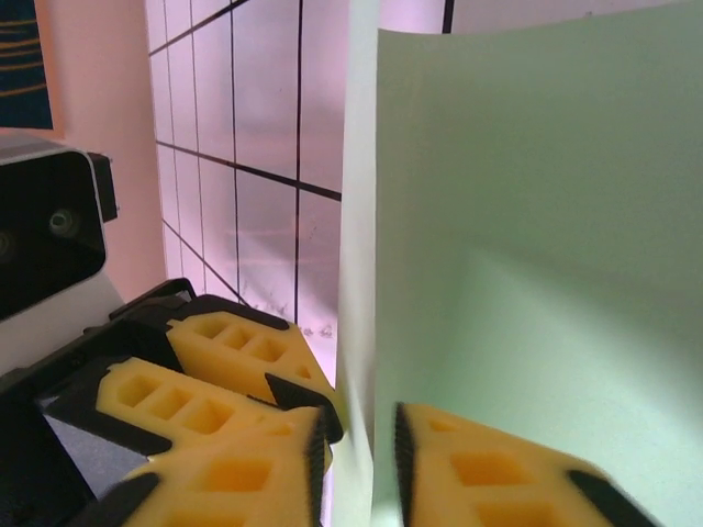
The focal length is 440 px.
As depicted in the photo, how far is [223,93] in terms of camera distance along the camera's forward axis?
0.311m

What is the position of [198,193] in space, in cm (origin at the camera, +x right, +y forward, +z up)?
(-14.2, 40.3, 6.9)

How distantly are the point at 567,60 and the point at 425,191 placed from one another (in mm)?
58

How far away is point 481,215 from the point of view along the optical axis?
0.422ft

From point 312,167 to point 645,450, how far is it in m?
0.170

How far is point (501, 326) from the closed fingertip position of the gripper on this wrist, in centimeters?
5.8

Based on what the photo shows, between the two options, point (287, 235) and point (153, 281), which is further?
point (153, 281)

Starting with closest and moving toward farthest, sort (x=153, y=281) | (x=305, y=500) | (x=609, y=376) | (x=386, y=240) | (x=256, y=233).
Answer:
(x=305, y=500)
(x=609, y=376)
(x=386, y=240)
(x=256, y=233)
(x=153, y=281)

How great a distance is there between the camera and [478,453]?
2.76 inches

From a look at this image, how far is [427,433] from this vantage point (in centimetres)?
7.5

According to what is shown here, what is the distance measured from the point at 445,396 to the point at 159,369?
94mm

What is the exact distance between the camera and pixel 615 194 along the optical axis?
0.097 m

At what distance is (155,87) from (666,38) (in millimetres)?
541

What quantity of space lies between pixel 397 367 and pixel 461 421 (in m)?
0.096

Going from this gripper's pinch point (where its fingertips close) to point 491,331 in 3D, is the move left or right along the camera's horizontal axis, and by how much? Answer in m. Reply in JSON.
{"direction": "right", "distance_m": 0.041}

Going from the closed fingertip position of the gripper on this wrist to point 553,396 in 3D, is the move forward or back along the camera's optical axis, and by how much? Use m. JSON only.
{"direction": "forward", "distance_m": 0.024}

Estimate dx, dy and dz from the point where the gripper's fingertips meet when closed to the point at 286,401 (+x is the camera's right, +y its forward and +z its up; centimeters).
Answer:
(-2.1, 3.3, -0.4)

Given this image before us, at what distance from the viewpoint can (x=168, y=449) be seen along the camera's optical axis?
101 mm

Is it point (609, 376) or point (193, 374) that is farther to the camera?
point (193, 374)

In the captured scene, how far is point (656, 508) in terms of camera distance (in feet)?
0.321

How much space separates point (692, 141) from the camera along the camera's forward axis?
84 mm

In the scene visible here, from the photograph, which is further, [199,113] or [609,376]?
[199,113]

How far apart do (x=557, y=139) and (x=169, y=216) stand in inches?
20.10

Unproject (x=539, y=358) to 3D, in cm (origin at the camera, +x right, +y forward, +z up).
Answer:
(5.2, 11.9, -2.5)

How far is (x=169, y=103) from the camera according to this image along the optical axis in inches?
18.11

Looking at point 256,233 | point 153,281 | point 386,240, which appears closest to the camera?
point 386,240

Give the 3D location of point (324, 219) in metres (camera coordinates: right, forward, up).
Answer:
(-0.013, 0.209, 0.024)
